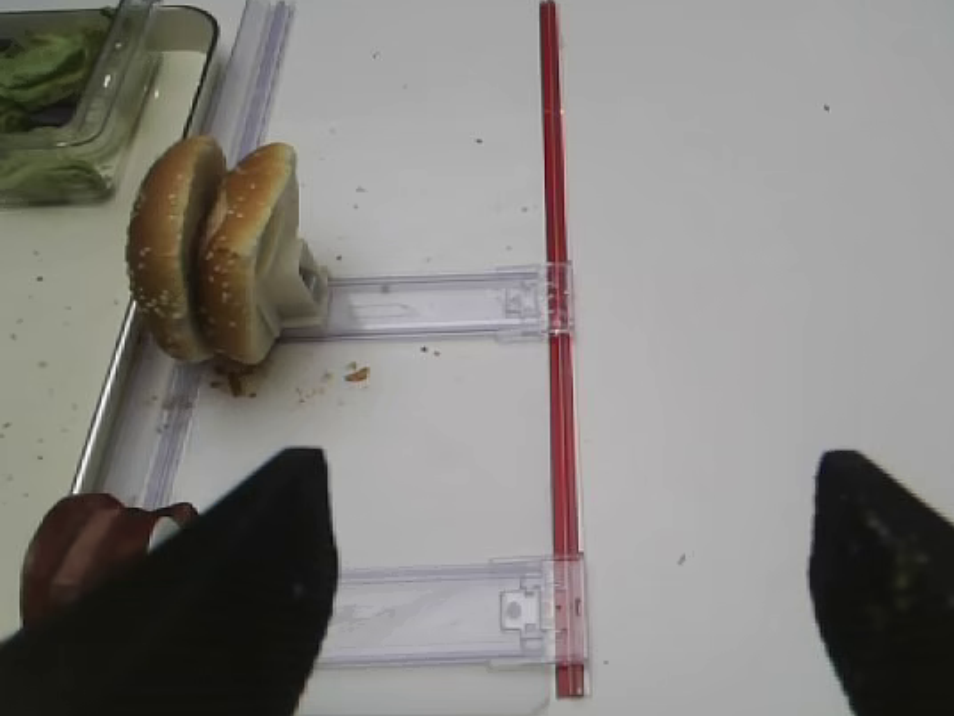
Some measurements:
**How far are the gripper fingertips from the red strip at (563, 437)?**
around 8.3 in

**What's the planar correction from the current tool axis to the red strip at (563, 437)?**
0.1 in to the left, 4.0 in down

